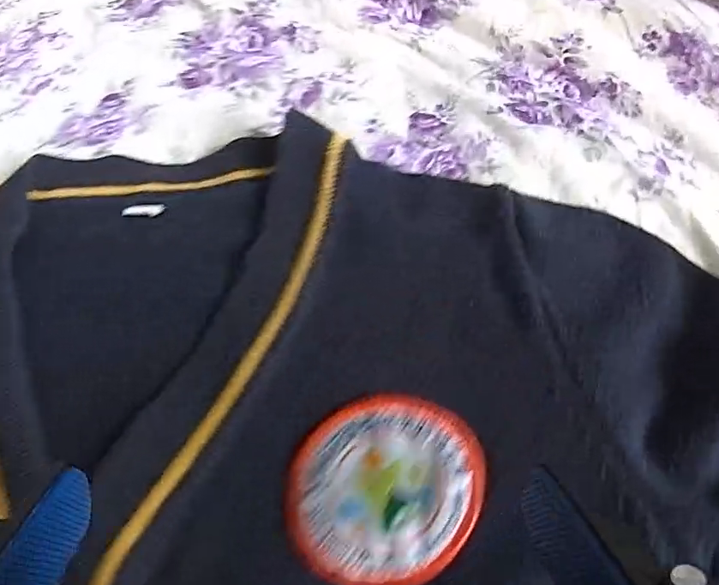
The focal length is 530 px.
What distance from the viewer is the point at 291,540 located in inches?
4.90

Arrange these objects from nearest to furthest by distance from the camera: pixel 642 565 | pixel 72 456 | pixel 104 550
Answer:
pixel 642 565
pixel 104 550
pixel 72 456

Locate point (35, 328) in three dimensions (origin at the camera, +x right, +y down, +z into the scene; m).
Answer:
(-0.116, 0.012, 0.164)

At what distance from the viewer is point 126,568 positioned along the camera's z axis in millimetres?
117

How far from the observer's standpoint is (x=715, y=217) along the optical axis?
179mm

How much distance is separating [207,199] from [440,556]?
0.149 meters

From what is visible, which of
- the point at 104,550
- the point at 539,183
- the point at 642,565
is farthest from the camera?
the point at 539,183

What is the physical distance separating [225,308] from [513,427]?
9.5 cm

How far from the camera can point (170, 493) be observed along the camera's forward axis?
13.1 cm

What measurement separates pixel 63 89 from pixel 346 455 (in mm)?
246

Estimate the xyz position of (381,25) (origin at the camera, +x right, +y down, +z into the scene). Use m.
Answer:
(0.013, -0.131, 0.236)

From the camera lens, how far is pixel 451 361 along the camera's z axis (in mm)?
147

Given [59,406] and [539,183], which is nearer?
[59,406]

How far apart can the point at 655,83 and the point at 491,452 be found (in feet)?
0.639

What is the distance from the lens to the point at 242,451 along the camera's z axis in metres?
0.137

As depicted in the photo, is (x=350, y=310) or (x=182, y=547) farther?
(x=350, y=310)

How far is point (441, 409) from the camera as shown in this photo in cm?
14.0

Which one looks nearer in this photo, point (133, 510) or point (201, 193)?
point (133, 510)

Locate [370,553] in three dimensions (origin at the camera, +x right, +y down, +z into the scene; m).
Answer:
(0.004, 0.065, 0.120)

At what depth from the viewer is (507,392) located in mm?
141

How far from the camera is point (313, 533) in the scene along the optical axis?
0.124 m

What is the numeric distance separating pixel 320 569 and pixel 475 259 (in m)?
0.103

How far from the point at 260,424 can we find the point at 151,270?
74 millimetres
